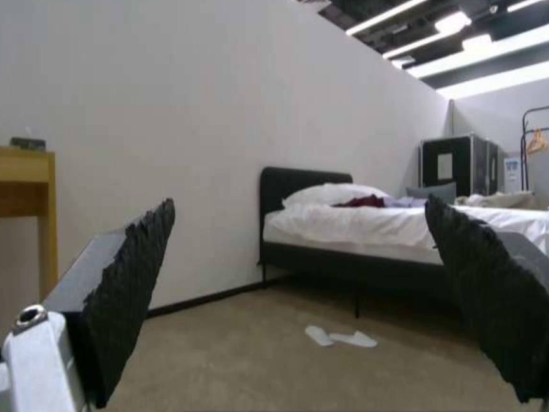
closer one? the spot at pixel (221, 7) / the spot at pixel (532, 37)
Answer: the spot at pixel (221, 7)
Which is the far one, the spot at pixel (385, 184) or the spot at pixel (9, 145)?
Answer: the spot at pixel (385, 184)
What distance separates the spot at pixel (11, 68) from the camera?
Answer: around 1.59 m
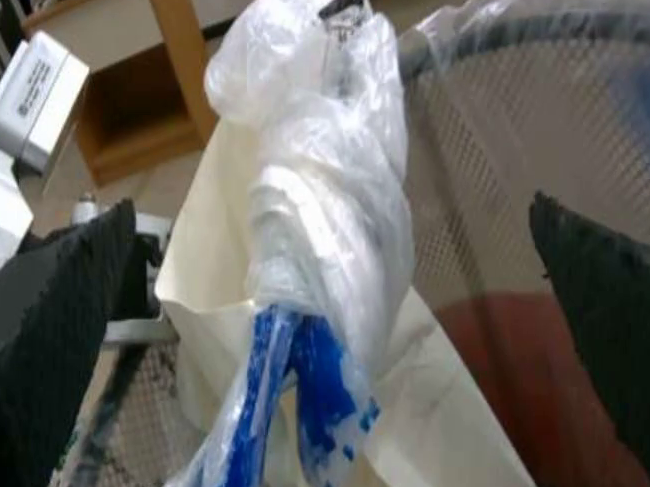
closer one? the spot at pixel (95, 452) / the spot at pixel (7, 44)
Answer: the spot at pixel (95, 452)
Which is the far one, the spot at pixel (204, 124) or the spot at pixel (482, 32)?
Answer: the spot at pixel (204, 124)
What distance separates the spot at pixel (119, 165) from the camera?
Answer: around 1.48 m
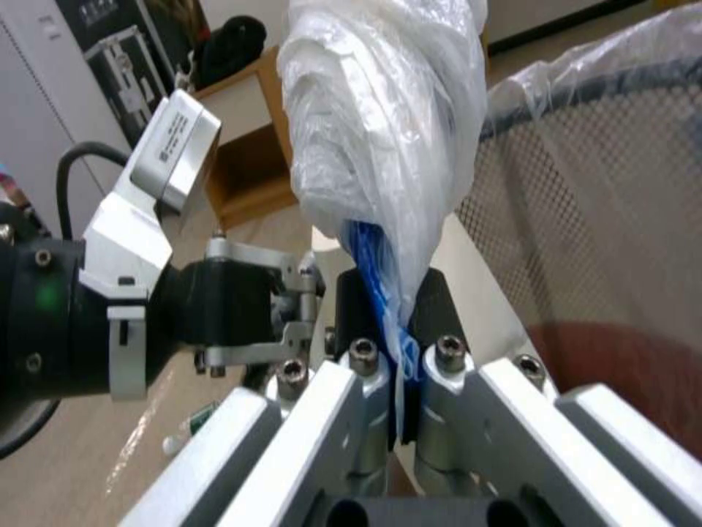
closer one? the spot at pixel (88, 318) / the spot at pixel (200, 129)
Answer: the spot at pixel (88, 318)
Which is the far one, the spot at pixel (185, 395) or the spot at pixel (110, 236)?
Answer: the spot at pixel (185, 395)
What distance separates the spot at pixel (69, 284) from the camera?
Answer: around 0.13 m
